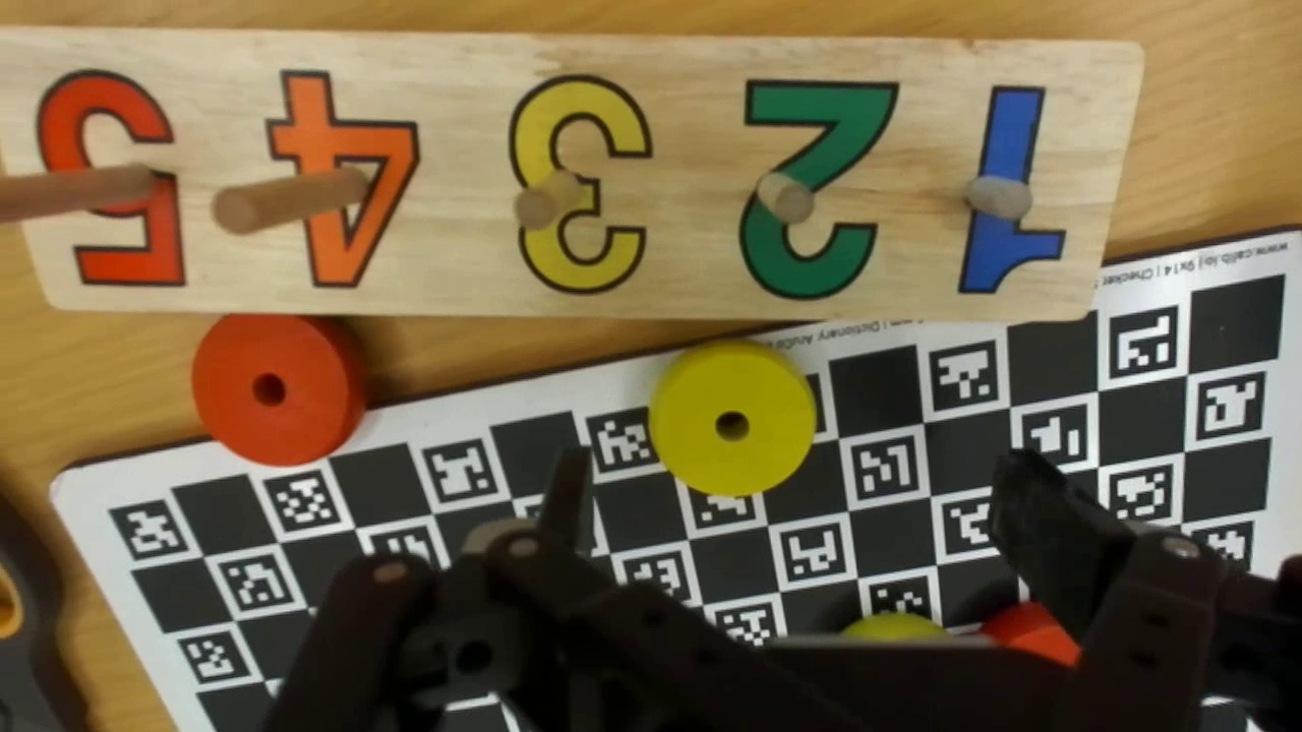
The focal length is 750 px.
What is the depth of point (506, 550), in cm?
11.4
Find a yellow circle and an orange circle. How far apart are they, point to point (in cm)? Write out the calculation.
Yellow circle: pixel (734, 415), depth ≈ 16.9 cm
Orange circle: pixel (278, 379), depth ≈ 16.7 cm
Offset across the image ≈ 10.2 cm
Depth offset = 16.9 − 16.7 = 0.2 cm
Distance = √(offset across the image² + depth offset²) = √(10.2² + 0.2²) = 10.2 cm
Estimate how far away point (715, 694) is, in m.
0.08
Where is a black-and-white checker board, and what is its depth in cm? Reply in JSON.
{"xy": [1145, 392], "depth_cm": 17.2}
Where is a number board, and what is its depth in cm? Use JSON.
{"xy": [671, 118], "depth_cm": 13.9}
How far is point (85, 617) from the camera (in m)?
0.20
